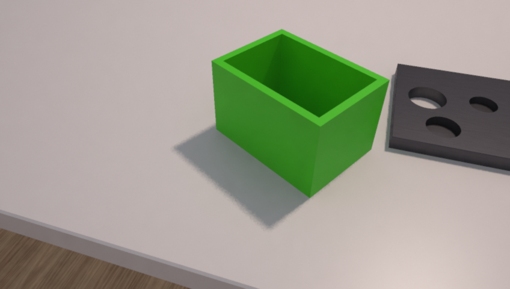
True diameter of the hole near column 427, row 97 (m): 0.040 meters
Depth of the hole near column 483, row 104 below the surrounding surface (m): 0.008 meters
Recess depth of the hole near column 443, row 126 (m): 0.009 meters
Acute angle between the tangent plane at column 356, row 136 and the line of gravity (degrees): 0°
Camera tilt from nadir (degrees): 48°
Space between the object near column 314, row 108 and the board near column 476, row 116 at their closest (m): 0.018 meters
